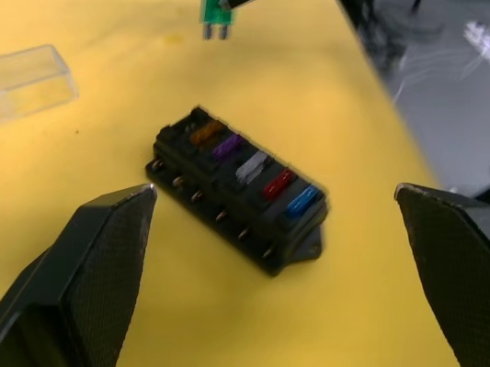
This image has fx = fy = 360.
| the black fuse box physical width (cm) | 4.6 |
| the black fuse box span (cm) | 10.2 |
